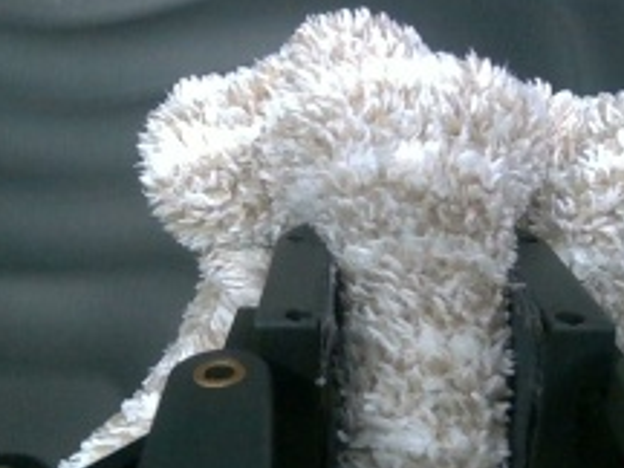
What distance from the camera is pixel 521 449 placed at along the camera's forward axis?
0.080 metres

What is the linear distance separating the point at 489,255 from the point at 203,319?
0.048 m

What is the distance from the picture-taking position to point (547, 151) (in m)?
0.103

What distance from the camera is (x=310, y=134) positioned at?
0.099 metres

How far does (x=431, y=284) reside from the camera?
88 mm

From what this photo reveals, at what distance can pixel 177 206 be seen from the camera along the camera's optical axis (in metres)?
0.111

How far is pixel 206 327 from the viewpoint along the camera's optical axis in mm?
104

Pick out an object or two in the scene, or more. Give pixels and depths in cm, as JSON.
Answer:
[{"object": "fuzzy cloth", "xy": [455, 192], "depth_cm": 9.1}]

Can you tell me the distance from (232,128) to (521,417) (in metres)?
0.069

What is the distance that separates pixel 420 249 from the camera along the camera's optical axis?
89 mm

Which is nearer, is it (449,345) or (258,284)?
(449,345)

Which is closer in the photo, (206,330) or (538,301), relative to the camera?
(538,301)

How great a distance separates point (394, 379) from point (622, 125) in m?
0.062

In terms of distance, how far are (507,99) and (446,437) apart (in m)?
0.052

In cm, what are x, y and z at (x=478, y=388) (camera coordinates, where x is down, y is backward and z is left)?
(2.1, -8.2, -2.2)

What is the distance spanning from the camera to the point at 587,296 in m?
0.080

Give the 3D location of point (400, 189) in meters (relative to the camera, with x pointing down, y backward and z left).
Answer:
(-0.007, -0.092, -0.013)
